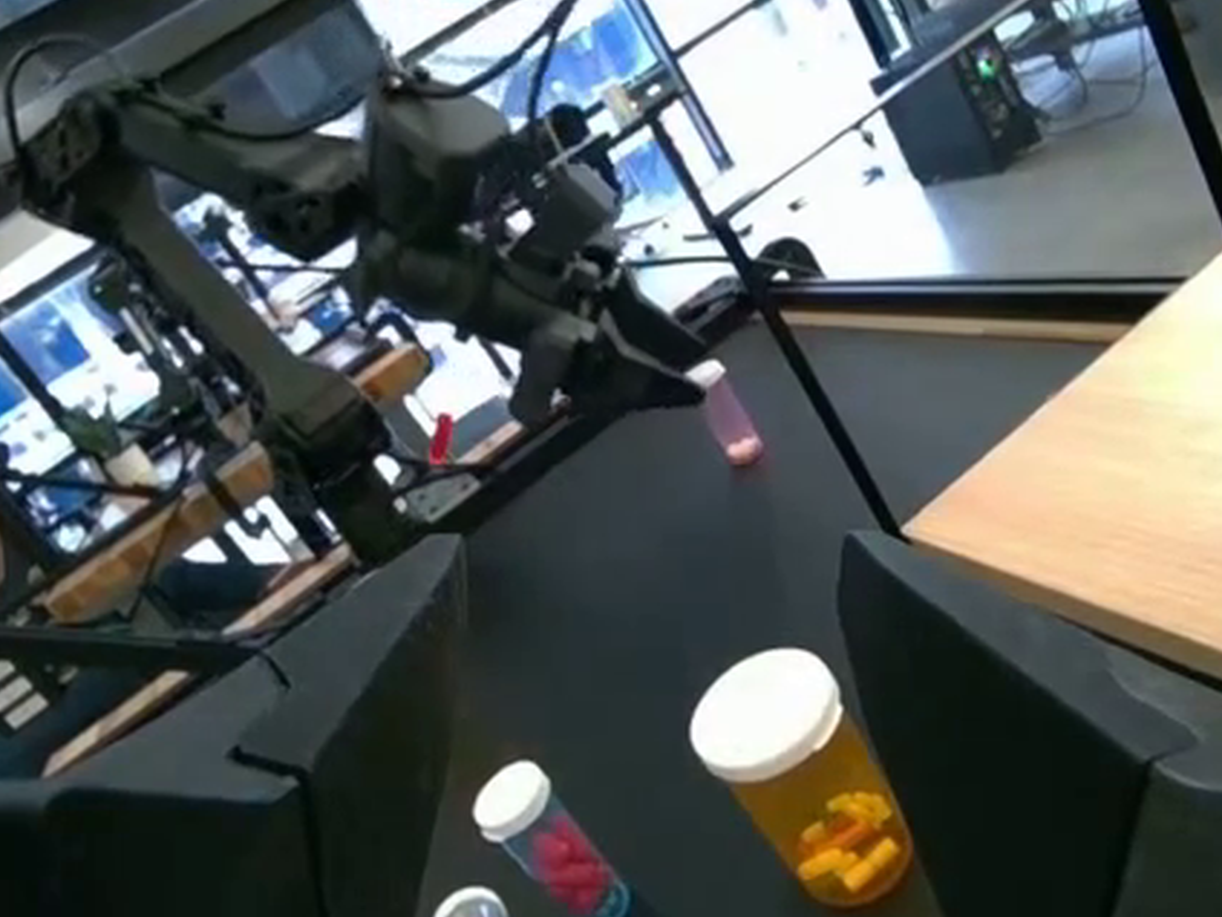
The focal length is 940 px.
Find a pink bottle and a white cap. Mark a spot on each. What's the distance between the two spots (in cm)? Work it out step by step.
Pink bottle: pixel (727, 419), depth ≈ 59.3 cm
White cap: pixel (768, 716), depth ≈ 26.2 cm
Difference across the image ≈ 9.4 cm
Depth difference = 59.3 - 26.2 = 33.1 cm
Total distance = √(difference across the image² + depth difference²) = √(9.4² + 33.1²) = 34.4 cm
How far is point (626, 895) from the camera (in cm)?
32.0
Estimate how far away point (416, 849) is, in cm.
8.7
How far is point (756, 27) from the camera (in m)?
3.571
